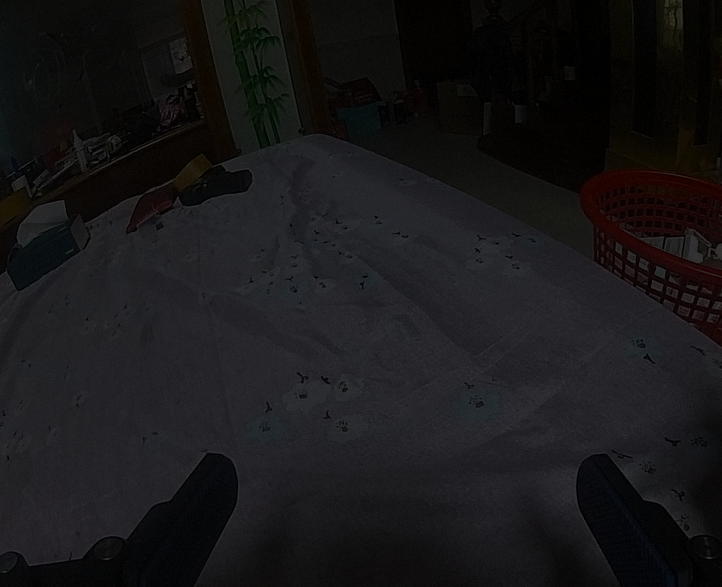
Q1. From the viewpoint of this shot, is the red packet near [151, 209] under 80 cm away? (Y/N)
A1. Y.

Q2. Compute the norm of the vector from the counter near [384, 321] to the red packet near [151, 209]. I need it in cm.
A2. About 50.3 cm.

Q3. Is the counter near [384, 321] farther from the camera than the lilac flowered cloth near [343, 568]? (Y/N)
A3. Y.

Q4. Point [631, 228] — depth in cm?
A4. About 35.9 cm.

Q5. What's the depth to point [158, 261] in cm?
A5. About 44.2 cm.

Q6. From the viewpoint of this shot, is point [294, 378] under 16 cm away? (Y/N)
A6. N.

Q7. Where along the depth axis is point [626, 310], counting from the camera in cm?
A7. About 21.5 cm.

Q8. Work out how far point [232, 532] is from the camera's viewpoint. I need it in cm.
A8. About 16.1 cm.

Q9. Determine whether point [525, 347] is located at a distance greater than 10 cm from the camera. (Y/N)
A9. Y.

